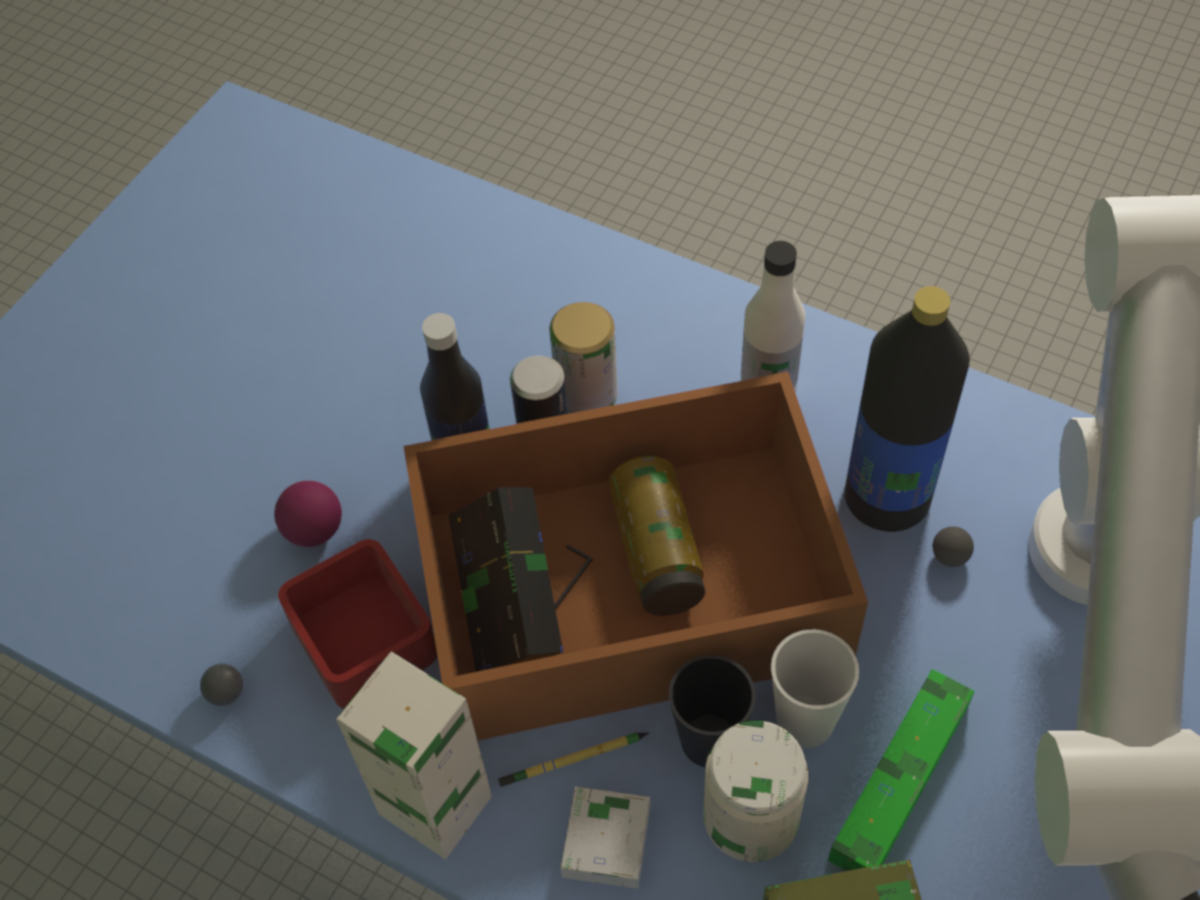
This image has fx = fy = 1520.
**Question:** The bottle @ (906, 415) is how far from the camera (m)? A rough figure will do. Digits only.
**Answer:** 1.3

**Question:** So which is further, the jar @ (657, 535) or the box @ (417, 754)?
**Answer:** jar

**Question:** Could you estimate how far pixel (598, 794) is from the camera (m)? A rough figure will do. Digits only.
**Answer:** 1.3

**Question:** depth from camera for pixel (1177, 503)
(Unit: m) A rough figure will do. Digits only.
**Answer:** 1.2

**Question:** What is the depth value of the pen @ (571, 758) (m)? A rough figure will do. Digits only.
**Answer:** 1.4

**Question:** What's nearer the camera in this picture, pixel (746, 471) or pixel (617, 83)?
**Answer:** pixel (746, 471)

